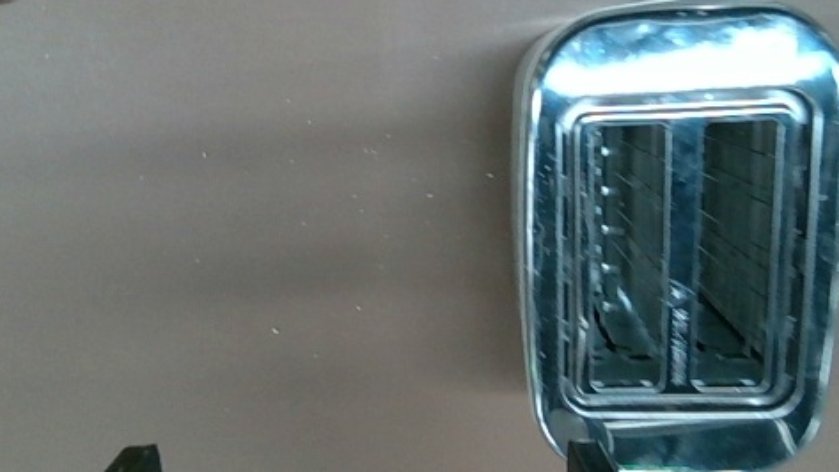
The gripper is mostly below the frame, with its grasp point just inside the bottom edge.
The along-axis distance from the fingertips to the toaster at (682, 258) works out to 0.181m.
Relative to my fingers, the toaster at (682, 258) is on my right.
